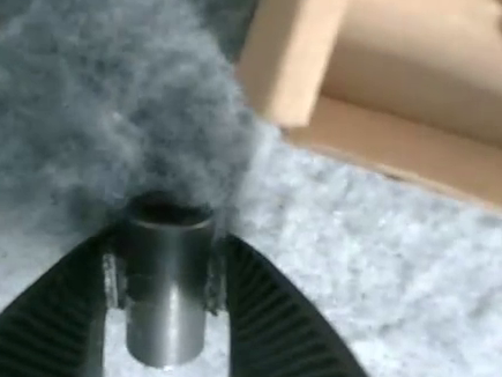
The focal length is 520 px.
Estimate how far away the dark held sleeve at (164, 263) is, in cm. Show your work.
Real size ≈ 3.4 cm
Endpoints: (164, 199), (164, 367)
Size in the image = 367 − 199 = 168 px
Distance from the camera = focal length × real size / size in the image = 520 × 3.4 / 168 = 10.5 cm
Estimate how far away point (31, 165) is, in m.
0.11
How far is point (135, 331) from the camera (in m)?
0.11
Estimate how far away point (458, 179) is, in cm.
8.0
